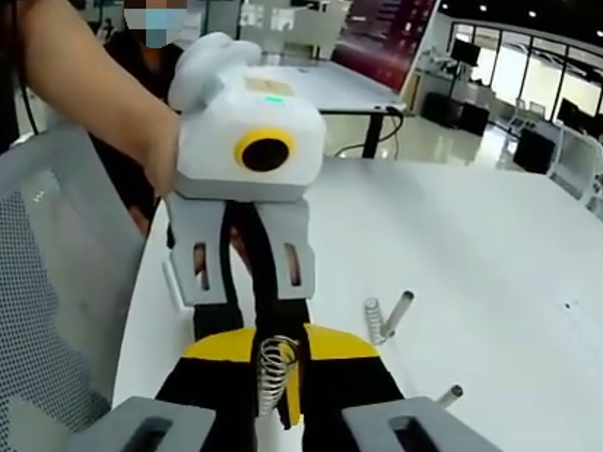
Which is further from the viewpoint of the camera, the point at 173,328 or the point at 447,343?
the point at 447,343

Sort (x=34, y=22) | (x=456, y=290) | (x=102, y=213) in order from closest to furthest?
(x=34, y=22) < (x=102, y=213) < (x=456, y=290)

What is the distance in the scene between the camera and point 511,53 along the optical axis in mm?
4174

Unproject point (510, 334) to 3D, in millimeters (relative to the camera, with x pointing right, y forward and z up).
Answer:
(259, 301, -139)

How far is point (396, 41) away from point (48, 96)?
22.10 inches

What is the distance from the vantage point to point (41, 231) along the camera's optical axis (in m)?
0.19

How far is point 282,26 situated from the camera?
15.694ft

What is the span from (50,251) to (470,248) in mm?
538

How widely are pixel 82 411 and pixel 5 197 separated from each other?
0.594 feet

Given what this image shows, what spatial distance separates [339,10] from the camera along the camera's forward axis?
4.66 m

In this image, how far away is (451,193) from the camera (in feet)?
1.98

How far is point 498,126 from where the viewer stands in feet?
15.17

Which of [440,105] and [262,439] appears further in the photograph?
[440,105]

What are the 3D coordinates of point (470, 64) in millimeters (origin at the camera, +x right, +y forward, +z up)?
(2780, 3898, 2442)

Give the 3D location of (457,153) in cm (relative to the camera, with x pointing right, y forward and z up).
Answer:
(201.2, 351.7, 86.3)

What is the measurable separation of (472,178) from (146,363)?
2.571 feet

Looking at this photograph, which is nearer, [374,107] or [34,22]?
[34,22]

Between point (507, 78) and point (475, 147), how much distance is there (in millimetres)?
2211

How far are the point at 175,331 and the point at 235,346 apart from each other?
19.3cm

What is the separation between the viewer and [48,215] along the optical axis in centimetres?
19.9

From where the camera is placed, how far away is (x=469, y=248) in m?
0.44

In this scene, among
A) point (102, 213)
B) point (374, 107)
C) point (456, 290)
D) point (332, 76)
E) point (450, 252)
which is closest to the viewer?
point (102, 213)

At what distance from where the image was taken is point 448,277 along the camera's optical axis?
379 mm
